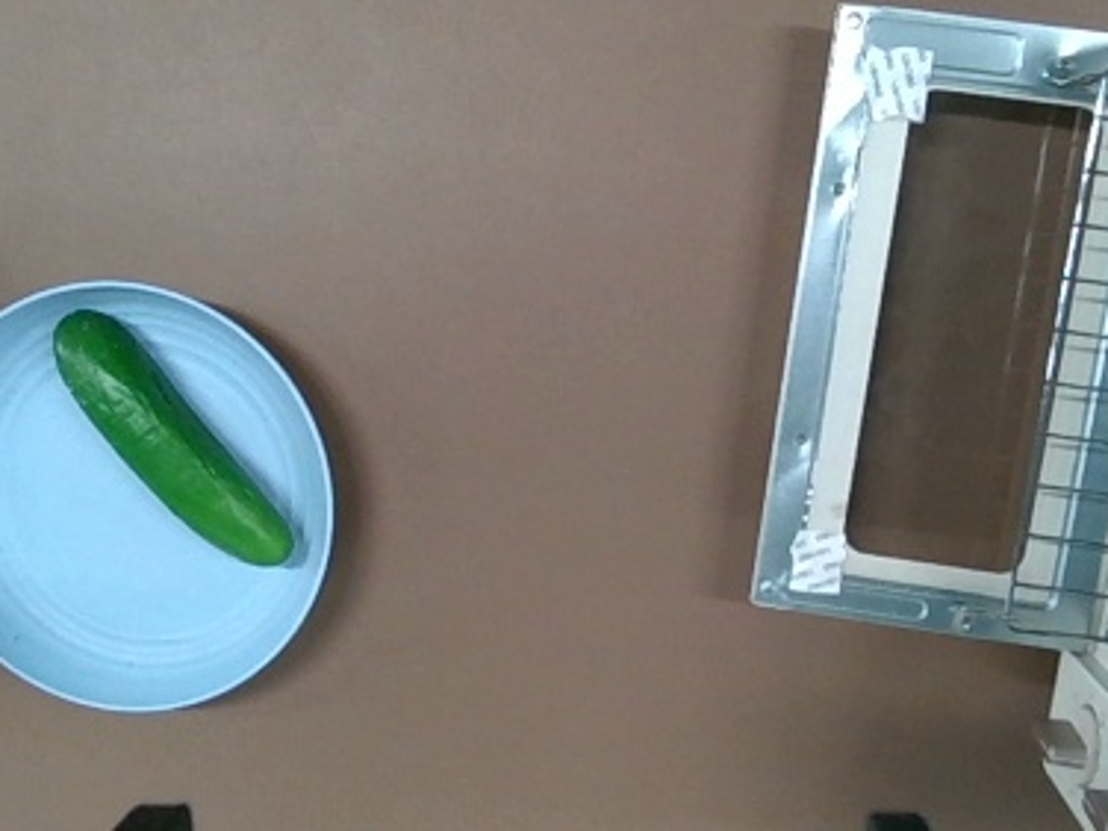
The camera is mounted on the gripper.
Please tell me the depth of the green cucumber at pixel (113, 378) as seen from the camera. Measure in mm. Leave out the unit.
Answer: 564
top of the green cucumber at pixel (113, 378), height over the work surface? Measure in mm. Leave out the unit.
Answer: 44
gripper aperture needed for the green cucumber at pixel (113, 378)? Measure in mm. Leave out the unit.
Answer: 39
